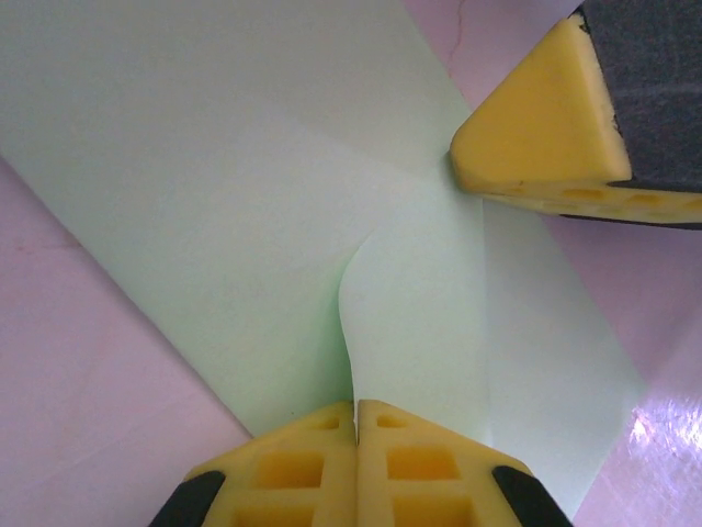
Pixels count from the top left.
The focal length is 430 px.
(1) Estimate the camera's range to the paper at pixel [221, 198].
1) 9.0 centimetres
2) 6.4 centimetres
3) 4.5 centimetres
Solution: 1
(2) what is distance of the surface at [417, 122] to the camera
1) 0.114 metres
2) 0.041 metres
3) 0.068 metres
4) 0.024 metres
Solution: 1
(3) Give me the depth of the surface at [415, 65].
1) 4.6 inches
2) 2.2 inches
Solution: 1
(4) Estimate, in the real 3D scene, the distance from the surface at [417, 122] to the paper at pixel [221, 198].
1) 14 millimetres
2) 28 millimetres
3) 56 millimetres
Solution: 3
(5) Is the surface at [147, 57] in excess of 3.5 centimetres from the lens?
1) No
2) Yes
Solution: 2
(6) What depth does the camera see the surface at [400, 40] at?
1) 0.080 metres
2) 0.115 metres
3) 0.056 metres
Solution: 2
